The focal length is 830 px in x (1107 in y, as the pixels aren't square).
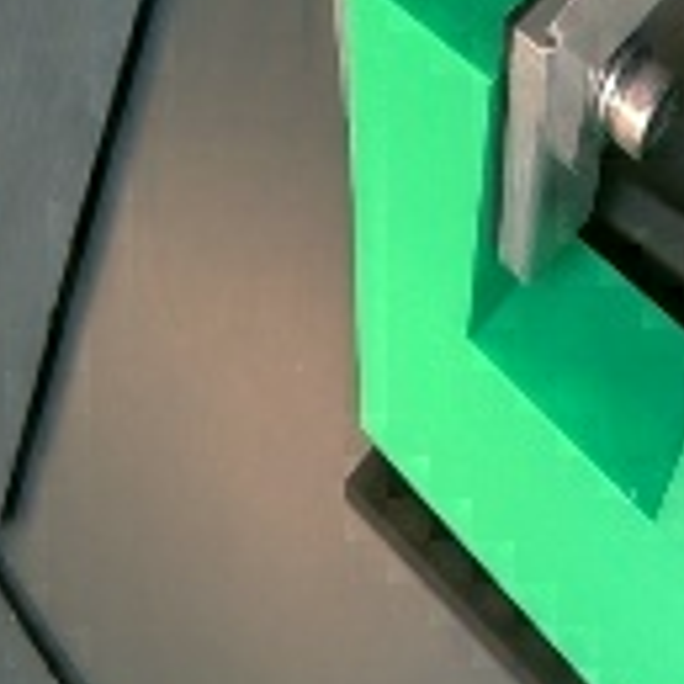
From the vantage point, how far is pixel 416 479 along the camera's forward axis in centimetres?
19.1

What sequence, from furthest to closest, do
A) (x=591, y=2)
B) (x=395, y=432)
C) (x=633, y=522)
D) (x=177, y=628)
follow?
(x=177, y=628), (x=395, y=432), (x=633, y=522), (x=591, y=2)

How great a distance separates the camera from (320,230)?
0.259 metres

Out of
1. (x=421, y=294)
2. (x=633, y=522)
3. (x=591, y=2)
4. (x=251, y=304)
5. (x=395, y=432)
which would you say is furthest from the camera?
(x=251, y=304)

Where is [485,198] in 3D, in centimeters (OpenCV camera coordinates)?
(2.3, -1.7, 12.8)

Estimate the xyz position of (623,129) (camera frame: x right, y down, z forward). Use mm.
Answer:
(38, -22, 108)

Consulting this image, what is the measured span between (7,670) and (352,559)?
16.4cm

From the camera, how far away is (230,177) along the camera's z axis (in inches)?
11.01

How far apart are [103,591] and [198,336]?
90 millimetres

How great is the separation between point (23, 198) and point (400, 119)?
0.704 ft

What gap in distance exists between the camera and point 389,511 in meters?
0.204

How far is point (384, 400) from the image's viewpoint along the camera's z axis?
18.4cm

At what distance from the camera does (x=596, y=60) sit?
0.103 metres

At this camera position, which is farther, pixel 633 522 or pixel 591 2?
pixel 633 522

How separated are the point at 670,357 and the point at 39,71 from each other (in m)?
0.235

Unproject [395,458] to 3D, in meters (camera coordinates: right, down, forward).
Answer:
(0.013, 0.020, 0.194)

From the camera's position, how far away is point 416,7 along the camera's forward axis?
0.121 metres

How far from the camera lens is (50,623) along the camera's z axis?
1.124 ft

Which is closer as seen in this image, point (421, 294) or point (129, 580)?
point (421, 294)

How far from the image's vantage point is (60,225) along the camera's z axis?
12.29 inches

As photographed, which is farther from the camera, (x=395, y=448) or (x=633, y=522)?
(x=395, y=448)

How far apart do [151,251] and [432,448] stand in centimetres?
15.9
